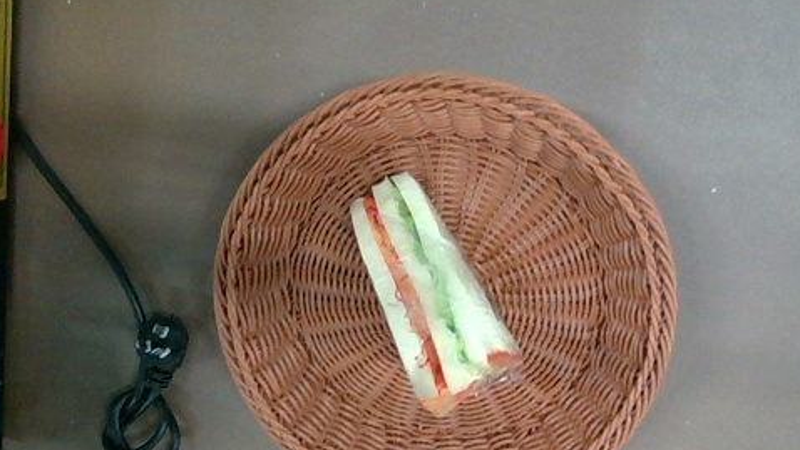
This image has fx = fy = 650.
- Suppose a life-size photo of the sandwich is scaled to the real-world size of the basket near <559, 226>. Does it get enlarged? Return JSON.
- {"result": "yes"}
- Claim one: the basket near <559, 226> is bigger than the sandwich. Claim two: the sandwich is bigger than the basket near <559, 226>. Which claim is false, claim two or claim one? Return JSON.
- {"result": "claim two"}
